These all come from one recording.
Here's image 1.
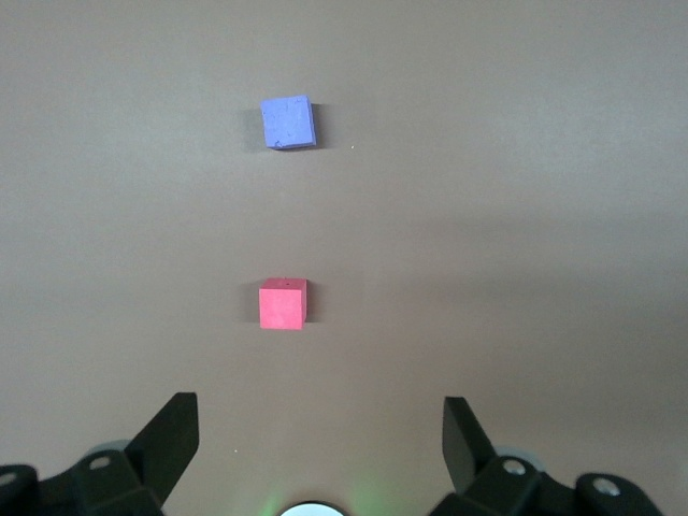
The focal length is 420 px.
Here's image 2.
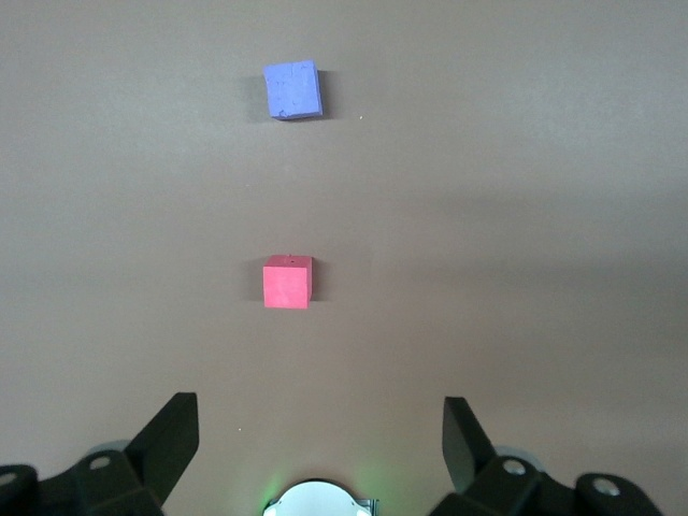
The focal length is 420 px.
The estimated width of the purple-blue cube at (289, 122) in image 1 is 6.7cm.
